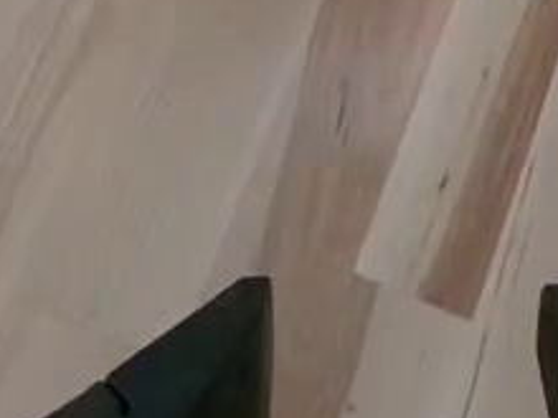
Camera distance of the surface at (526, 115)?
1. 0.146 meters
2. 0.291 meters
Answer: 2.
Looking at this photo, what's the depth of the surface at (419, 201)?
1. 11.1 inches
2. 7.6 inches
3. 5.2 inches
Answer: 1.
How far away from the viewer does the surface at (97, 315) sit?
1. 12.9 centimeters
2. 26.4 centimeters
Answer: 2.
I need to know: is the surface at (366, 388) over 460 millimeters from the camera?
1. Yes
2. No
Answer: 2.
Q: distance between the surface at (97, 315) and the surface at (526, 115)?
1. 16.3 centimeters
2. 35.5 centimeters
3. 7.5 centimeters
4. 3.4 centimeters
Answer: 1.
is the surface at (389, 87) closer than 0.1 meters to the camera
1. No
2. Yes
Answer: 1.
